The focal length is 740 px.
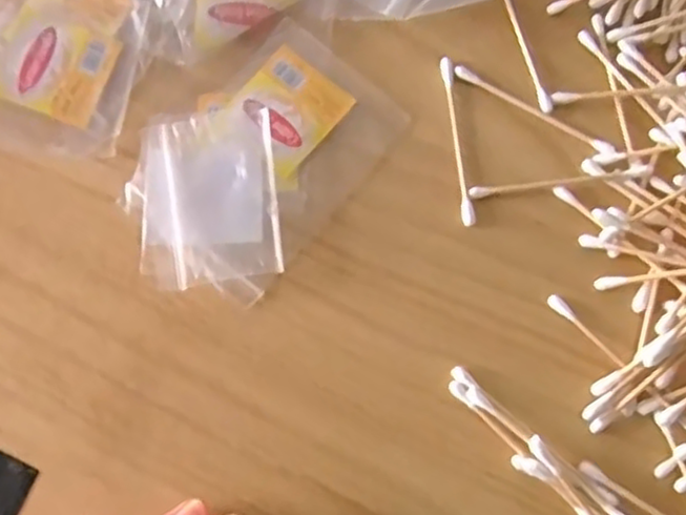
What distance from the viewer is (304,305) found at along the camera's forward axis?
0.912 feet

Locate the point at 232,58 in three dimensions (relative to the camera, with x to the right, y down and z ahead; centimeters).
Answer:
(-4.4, -8.1, 30.3)

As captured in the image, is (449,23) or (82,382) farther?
(449,23)

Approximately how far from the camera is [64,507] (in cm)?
26.1

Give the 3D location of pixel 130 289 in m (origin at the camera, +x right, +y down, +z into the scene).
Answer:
(-0.079, 0.012, 0.280)

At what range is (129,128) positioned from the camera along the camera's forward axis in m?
0.298

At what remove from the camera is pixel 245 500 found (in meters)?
0.258

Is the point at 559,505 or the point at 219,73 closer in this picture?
the point at 559,505

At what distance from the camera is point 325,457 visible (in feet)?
0.862

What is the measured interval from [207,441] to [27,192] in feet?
0.389

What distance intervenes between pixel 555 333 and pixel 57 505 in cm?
18.6

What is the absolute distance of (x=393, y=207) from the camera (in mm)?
289

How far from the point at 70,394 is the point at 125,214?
0.069m

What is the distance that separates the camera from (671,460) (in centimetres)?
25.6

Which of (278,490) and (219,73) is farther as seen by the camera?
(219,73)

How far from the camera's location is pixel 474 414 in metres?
0.264

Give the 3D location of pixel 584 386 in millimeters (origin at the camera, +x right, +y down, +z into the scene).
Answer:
(87, 46, 263)

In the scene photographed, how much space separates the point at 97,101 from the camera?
299 mm

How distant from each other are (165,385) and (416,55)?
0.529ft

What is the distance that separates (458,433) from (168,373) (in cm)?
10.7

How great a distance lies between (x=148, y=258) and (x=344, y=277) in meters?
0.072
